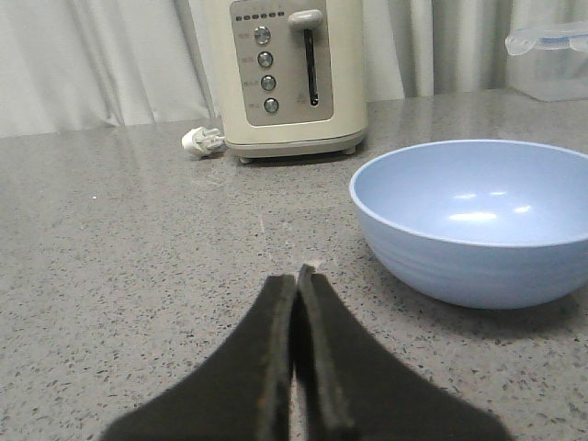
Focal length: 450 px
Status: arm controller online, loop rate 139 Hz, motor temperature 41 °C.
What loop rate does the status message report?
The reported loop rate is 139 Hz.

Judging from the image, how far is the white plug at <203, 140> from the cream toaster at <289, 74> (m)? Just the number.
0.136

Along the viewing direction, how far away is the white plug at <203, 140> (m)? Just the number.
0.492

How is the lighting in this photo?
Bright and fairly even

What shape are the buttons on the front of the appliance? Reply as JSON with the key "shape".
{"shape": "round"}

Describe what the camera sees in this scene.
A speckled countertop holds a light blue bowl on the right and a cream appliance with a column of round buttons and a lever toward the back. A small white object lies beside the appliance, and part of a clear container shows at the upper right. The dark tip of the gripper pokes in from the bottom edge.

